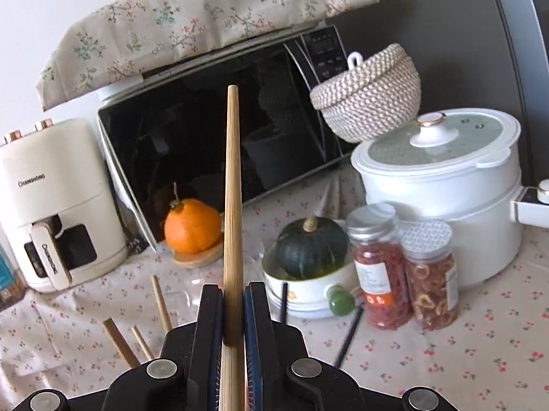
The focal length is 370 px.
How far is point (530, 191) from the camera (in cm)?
35.0
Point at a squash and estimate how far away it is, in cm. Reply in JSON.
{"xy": [190, 223], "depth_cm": 49.6}
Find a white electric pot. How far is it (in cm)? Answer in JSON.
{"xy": [449, 166], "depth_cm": 34.8}
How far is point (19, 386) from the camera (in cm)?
59.2
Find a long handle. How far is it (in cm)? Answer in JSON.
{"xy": [232, 299], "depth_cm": 12.0}
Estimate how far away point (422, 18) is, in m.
0.628
